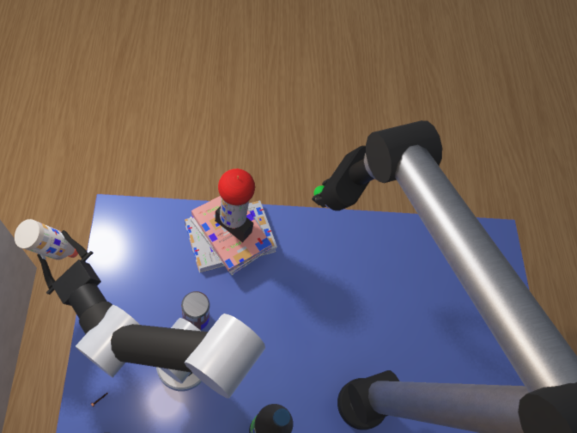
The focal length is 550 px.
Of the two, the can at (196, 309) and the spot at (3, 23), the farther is the spot at (3, 23).
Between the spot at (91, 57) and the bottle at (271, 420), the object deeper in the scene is the spot at (91, 57).
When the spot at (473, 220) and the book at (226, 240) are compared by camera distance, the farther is the book at (226, 240).
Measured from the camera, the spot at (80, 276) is 1.09 meters away.
